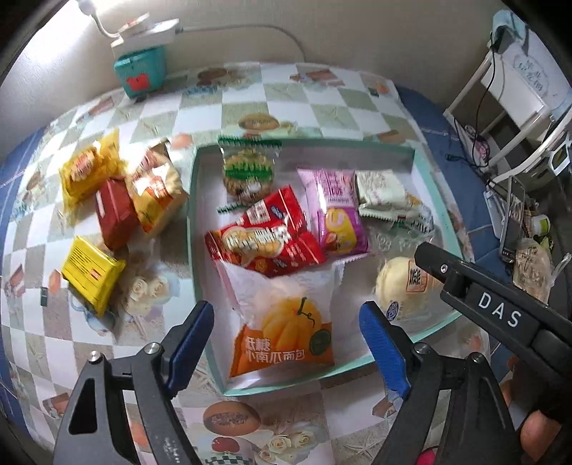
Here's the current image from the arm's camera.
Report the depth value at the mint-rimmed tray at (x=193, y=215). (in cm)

18.4 cm.

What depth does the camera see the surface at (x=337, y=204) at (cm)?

18.9 cm.

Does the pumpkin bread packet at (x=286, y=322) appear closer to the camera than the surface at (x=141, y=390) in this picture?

No.

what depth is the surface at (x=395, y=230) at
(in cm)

19.4 cm.

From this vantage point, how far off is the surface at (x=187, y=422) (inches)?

5.6 in.

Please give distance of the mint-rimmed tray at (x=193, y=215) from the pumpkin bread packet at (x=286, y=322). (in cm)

12.3 cm.

